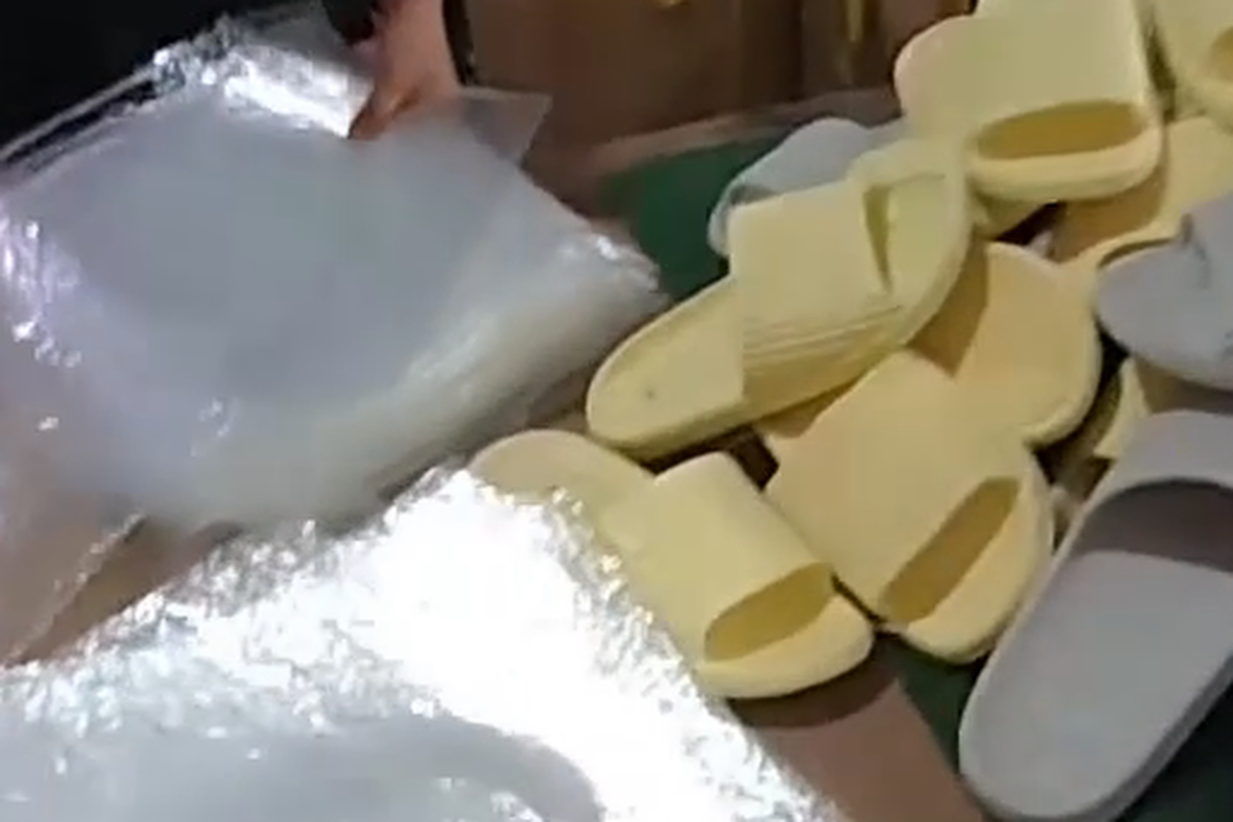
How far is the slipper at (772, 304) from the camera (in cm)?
83.1
